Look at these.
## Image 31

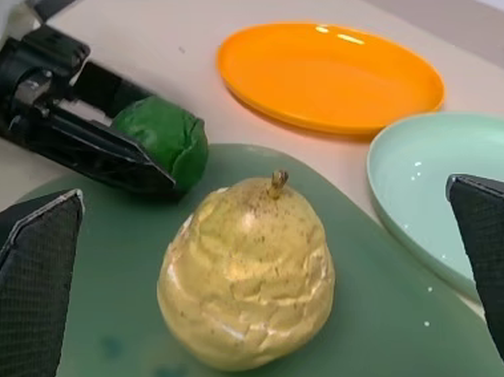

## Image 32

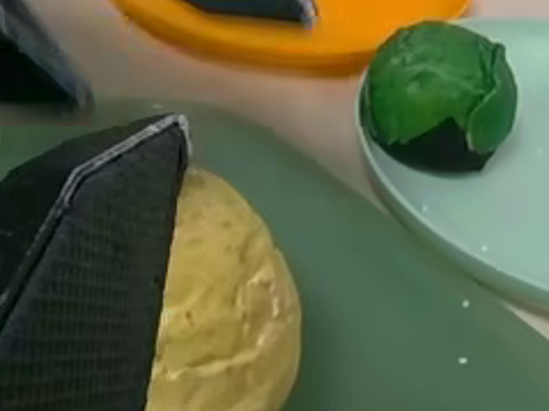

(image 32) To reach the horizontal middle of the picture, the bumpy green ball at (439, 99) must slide left.
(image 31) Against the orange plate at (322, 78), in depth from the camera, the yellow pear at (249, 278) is closer.
